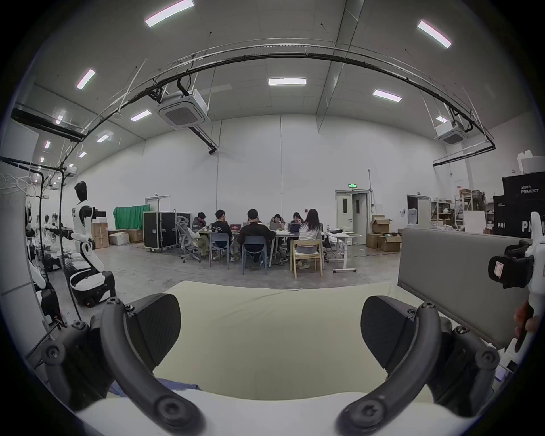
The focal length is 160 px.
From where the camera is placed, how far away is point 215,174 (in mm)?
6140

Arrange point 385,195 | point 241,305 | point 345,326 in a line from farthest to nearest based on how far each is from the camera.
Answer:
point 385,195
point 241,305
point 345,326

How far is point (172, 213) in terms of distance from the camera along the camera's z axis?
4917mm

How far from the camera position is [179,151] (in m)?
6.24

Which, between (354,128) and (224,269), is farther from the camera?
(354,128)

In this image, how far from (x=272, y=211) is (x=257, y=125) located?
144.72 inches

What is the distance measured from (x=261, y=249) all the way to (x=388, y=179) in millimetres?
6288

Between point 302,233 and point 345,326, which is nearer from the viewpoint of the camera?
point 345,326

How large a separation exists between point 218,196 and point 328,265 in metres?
4.77

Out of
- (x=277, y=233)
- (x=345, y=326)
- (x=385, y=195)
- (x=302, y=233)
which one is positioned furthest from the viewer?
(x=385, y=195)

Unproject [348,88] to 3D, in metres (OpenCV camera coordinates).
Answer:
(2.610, -4.471, 3.942)

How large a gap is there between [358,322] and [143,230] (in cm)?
583.1

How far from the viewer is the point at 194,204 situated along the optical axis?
6.21 m

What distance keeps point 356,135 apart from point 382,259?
5218 millimetres

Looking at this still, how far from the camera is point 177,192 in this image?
625.7 cm

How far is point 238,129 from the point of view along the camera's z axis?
6.07 metres

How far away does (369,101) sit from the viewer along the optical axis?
14.318 ft

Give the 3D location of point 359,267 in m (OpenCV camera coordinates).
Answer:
(1.949, 1.094, 3.189)

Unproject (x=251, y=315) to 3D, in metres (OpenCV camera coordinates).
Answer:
(-0.131, 0.601, 0.887)

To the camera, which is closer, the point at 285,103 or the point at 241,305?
the point at 241,305

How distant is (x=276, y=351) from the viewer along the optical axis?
0.57m

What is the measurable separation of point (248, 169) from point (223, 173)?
1.06m

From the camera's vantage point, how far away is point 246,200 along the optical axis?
238.62 inches
